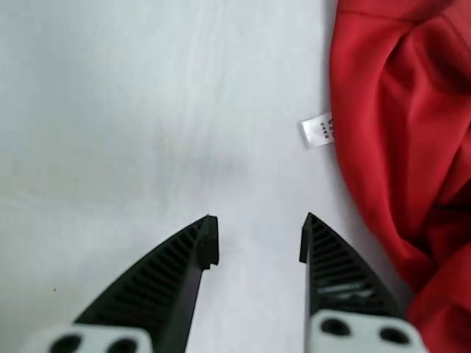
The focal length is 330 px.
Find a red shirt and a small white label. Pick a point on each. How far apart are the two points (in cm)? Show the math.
Red shirt: pixel (397, 125), depth: about 17.5 cm
Small white label: pixel (318, 130), depth: about 17.8 cm
Offset in the image plane: about 4.0 cm
Depth offset = 17.8 - 17.5 = 0.3 cm
Distance = sqrt(offset in the image plane^2 + depth offset^2) = sqrt(4.0^2 + 0.3^2) = 4.0 cm
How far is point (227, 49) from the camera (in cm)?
18.1
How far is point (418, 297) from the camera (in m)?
0.168
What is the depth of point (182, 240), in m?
0.115
